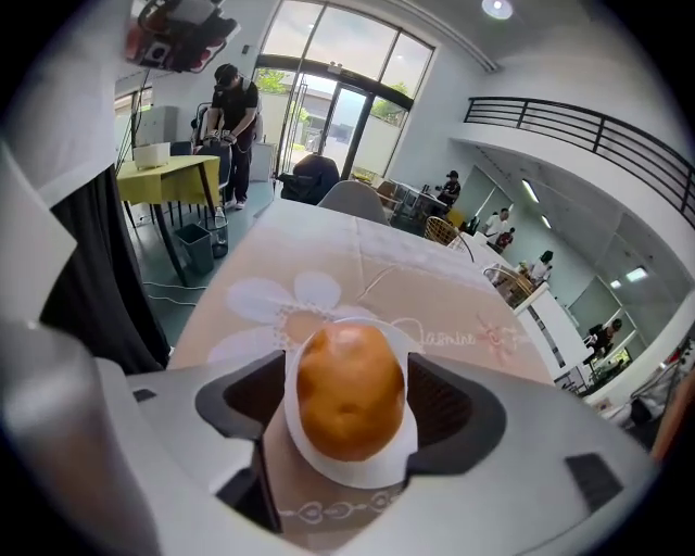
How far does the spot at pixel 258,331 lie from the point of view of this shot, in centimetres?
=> ~14.3 cm
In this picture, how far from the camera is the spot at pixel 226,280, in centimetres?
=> ~17.2 cm
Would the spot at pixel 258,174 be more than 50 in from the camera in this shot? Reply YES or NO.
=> YES
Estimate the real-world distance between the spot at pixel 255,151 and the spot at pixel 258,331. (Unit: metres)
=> ~3.692 m
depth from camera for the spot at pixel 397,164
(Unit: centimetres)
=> ~334.1 cm
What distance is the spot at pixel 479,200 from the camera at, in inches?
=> ~154.5 in
